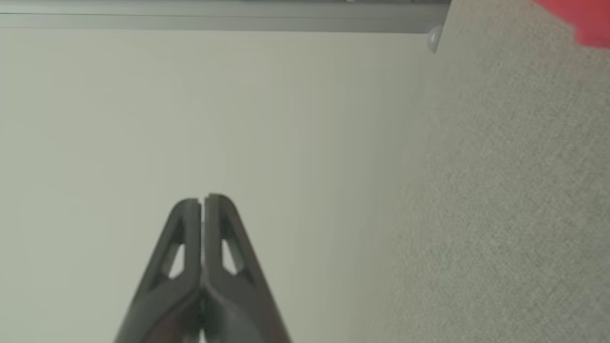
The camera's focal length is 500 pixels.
Of pixel <523, 90> and pixel <74, 250>, nearest the camera position is pixel <523, 90>.
From pixel <343, 90> to pixel <282, 199> it is 211 mm.
In camera coordinates, pixel <145, 228> has a depth of 831 mm.
The Euclidean distance from pixel <299, 129> to pixel <74, 250> measures 462 mm.
Pixel <343, 90> has a depth from the camera of 729 mm.
From the viewpoint of this photo, pixel <299, 129> is 758 mm away.
Pixel <282, 199> is at a depth of 833 mm.
